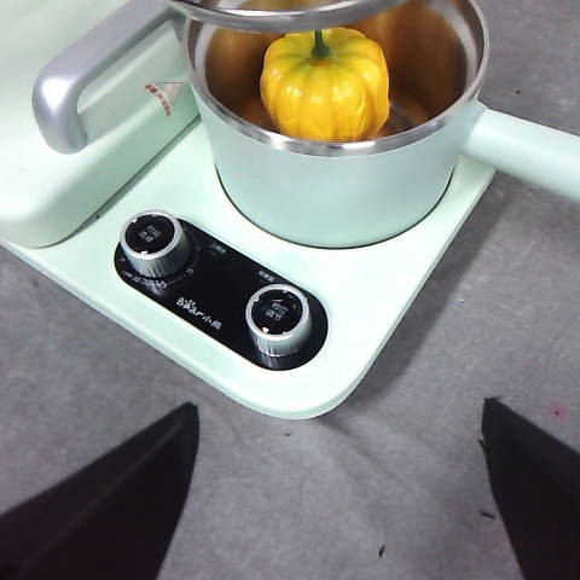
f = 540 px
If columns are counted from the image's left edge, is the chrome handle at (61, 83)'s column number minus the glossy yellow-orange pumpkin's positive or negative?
negative
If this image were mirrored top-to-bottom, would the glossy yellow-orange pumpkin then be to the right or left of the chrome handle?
right
